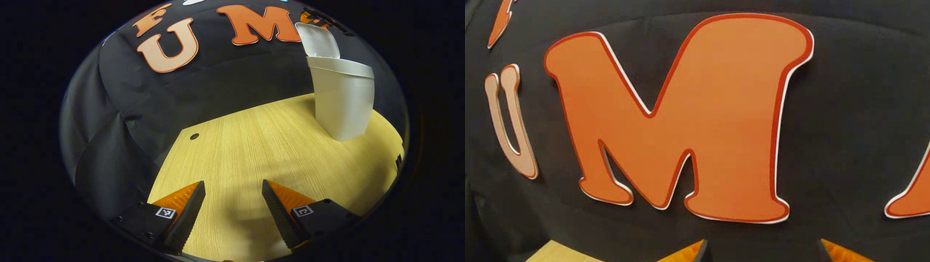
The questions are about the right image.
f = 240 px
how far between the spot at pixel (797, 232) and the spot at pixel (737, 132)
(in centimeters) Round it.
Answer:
17 centimeters
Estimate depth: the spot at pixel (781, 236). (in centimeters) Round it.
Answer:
27 centimeters
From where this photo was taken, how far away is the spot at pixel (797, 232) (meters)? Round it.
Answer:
0.26 meters
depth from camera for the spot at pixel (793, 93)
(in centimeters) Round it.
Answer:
20 centimeters
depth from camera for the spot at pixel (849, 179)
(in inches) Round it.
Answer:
8 inches
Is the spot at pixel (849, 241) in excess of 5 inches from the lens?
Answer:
Yes
